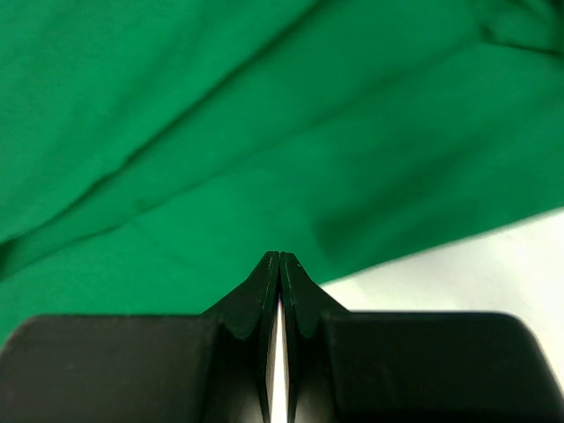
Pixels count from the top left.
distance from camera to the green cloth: 17.4 cm.
